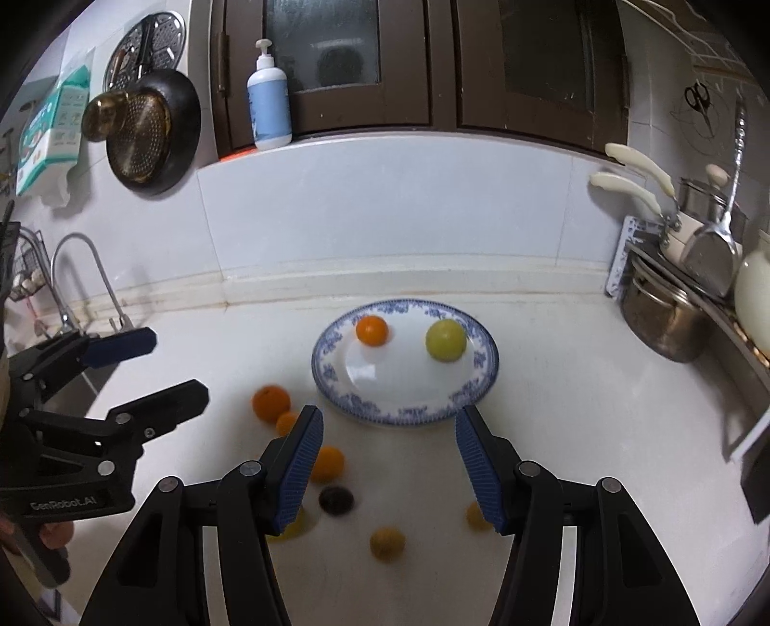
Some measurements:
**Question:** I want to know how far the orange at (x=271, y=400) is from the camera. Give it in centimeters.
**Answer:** ~26.7 centimeters.

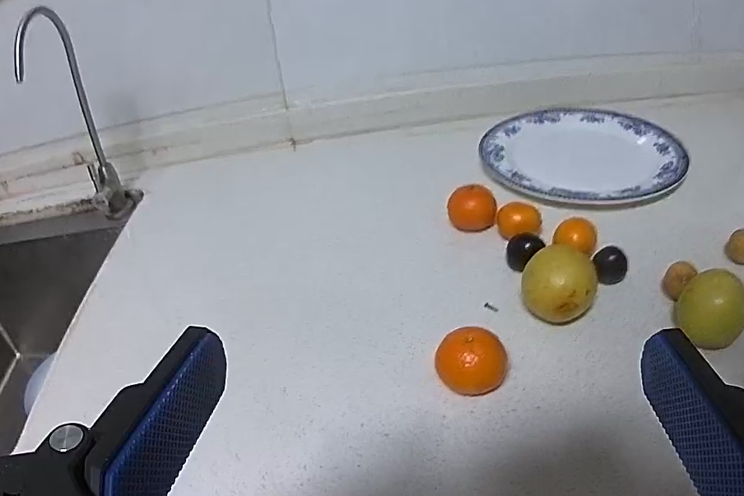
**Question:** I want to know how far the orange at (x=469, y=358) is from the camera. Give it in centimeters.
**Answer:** ~25.5 centimeters.

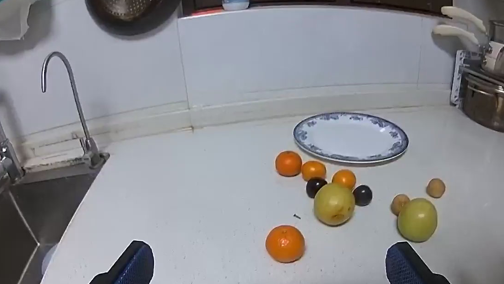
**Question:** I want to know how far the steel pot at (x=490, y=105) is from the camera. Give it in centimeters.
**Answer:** ~51.5 centimeters.

